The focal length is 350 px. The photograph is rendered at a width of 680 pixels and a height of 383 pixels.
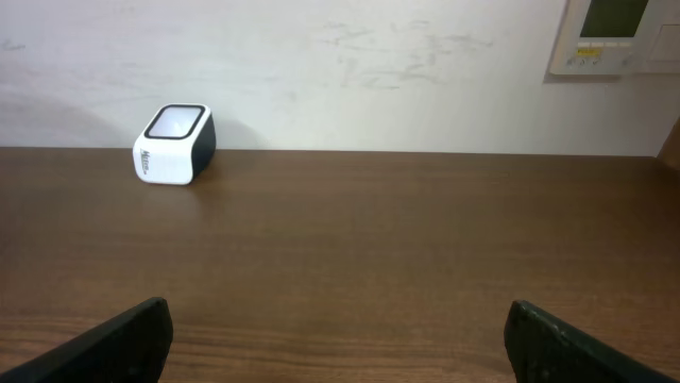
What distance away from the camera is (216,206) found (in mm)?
468

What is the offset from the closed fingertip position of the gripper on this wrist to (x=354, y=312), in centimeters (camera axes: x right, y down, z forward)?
(1.6, 7.6, 21.7)

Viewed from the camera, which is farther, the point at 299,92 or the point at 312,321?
the point at 299,92

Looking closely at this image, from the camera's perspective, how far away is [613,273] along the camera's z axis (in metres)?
0.354

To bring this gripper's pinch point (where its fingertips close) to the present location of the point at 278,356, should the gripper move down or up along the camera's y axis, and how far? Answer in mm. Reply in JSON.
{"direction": "down", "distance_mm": 98}

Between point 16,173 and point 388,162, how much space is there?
0.610 metres

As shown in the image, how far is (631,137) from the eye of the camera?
24.55 inches

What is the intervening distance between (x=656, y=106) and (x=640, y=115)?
0.025m

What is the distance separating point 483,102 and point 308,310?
477 millimetres

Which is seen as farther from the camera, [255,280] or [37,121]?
[37,121]

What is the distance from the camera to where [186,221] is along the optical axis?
437 millimetres

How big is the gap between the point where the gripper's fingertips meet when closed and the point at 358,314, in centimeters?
22.9

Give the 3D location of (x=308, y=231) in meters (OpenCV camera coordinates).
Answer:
(-0.034, 0.050, 0.419)

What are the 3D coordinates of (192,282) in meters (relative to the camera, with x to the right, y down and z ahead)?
(-0.144, 0.092, 0.343)

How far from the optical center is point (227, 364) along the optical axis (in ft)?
0.874

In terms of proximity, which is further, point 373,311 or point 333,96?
point 333,96

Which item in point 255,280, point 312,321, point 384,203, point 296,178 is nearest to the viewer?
point 312,321

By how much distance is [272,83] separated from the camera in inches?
23.13

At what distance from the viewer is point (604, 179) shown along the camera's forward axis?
21.16 inches

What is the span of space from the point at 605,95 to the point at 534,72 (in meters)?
0.135

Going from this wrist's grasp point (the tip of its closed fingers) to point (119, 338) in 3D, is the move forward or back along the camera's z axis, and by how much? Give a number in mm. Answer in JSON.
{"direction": "back", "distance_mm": 22}

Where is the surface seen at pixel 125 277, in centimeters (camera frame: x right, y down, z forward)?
(-21.6, 8.9, 34.9)

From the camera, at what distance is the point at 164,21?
0.542 m

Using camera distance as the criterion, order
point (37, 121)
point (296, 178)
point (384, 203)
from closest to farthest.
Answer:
1. point (384, 203)
2. point (296, 178)
3. point (37, 121)

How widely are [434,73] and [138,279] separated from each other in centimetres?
51.5

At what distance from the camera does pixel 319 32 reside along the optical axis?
547 millimetres

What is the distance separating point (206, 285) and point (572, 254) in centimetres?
39.4
